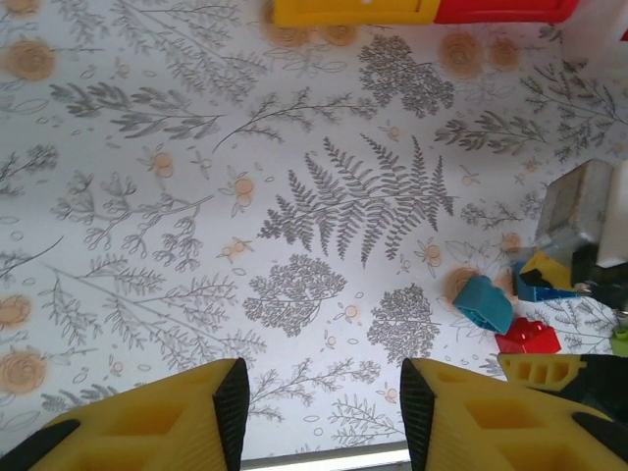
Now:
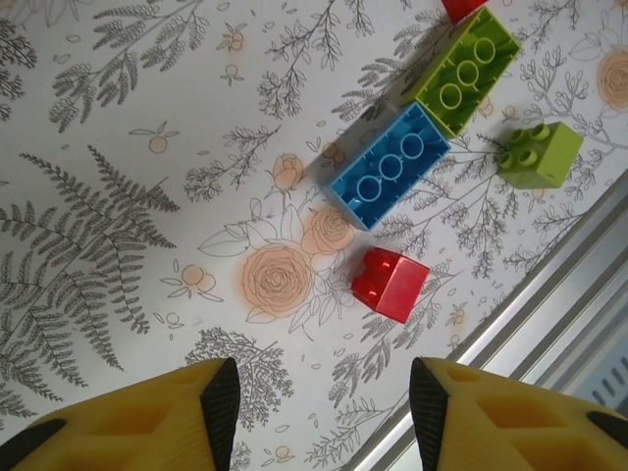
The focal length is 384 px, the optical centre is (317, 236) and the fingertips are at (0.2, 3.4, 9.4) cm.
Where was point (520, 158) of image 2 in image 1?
out of view
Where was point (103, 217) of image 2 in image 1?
[419, 195]
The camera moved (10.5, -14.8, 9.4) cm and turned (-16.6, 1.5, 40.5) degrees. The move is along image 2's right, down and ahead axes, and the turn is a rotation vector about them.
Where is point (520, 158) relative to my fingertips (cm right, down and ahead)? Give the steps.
Match in image 1: out of view, so can't triangulate
Estimated depth ≈ 21.5 cm
Right of the camera = (x - centre x) · depth / focal length = (520 - 317) · 21.5 / 384 = 11.4 cm
Down from the camera = (y - centre y) · depth / focal length = (158 - 236) · 21.5 / 384 = -4.4 cm
From the fingertips = (right, down, depth) - fingertips = (11.4, -4.4, 21.5) - (0.2, 3.4, 9.4) = (11.2, -7.8, 12.1) cm
Between the fingers? no
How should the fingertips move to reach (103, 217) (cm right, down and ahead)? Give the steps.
Match in image 1: (419, 195)
Lens distortion: small
Without the rotation = (419, 195) rotated by (16.6, -1.5, -40.5) degrees = (323, 25)
Disparity in x = 323 - 103 = 220 px
Pixels from centre = 323 - 317 = 6 px
Depth = (focal length · move right - pixels from centre · move ahead) / disparity = (384 · 10.5 - 6 · 9.4) / 220 = (4032 - 56.4) / 220 = 3975.6 / 220 = 18.1 cm
Right of the camera = (x - centre x) · depth / focal length = (103 - 317) · 18.1 / 384 = -10.1 cm
Down from the camera = (y - centre y) · depth / focal length = (217 - 236) · 18.1 / 384 = -0.9 cm
From the fingertips = (right, down, depth) - fingertips = (-10.1, -0.9, 18.1) - (0.2, 3.4, 9.4) = (-10.3, -4.3, 8.7) cm
Between the fingers? no
